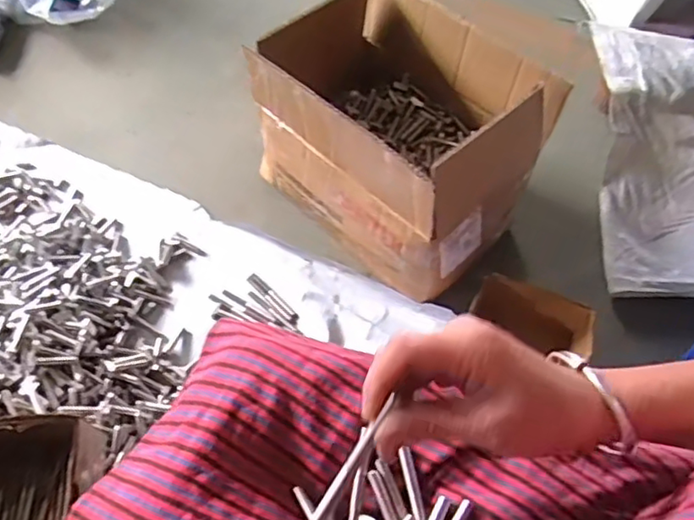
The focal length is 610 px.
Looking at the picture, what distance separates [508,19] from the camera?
1.113 m

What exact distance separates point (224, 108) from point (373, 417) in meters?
0.907

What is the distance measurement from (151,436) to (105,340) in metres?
0.441

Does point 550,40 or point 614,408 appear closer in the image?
point 614,408

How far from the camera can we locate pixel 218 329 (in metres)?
0.475

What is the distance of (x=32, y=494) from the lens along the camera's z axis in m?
0.629

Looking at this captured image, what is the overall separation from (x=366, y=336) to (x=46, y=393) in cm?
41.1

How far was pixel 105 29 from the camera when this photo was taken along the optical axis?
49.19 inches

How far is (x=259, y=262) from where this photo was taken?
90.6 centimetres

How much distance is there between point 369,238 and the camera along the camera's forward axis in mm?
824

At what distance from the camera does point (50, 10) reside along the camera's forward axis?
1.205 metres

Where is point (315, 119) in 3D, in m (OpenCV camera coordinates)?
(-0.040, -0.174, 0.749)

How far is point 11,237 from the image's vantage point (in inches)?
36.33

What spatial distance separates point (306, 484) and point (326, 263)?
52.1cm

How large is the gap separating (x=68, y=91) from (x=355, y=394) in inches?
38.00

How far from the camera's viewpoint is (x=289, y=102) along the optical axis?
0.758 metres

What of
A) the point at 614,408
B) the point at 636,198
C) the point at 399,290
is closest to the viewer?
the point at 614,408

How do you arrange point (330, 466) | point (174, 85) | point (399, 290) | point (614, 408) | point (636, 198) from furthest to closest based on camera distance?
point (174, 85), point (636, 198), point (399, 290), point (330, 466), point (614, 408)

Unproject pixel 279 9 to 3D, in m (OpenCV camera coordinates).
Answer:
(-0.147, -0.542, 1.301)

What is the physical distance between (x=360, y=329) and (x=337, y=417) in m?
0.442

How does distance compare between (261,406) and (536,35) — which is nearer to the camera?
(261,406)

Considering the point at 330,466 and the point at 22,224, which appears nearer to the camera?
the point at 330,466

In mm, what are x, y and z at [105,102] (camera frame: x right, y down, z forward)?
(-447, -292, 1096)
